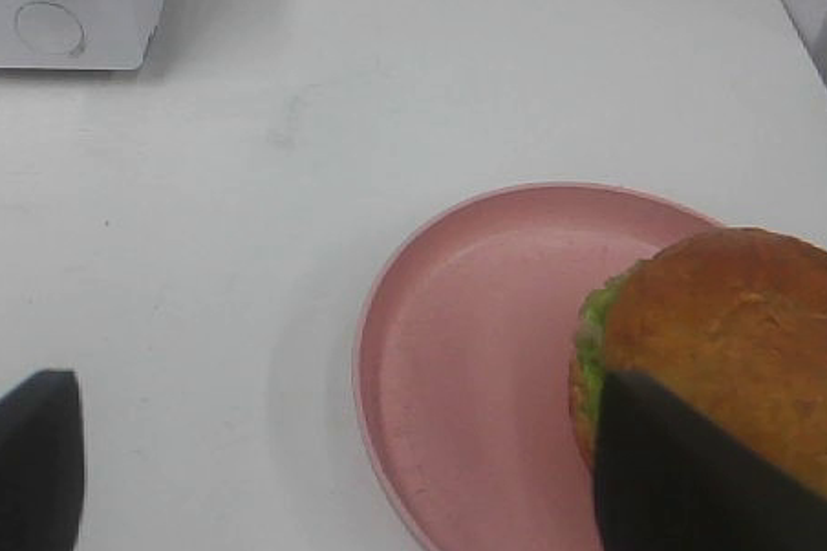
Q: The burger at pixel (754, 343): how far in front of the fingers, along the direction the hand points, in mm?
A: 164 millimetres
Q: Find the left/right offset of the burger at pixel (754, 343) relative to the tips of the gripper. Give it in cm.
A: right 14.0 centimetres
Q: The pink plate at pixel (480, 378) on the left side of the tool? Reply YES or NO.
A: NO
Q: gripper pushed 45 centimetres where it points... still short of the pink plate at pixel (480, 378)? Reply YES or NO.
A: NO
